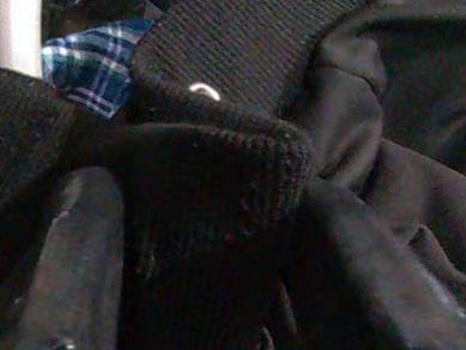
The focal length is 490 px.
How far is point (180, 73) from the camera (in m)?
0.122
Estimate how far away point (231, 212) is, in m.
0.084
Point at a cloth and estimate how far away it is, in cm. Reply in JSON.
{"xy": [84, 62], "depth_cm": 12.2}
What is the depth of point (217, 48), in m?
0.126
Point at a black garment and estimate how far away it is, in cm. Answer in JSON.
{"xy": [395, 53], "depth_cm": 15.0}
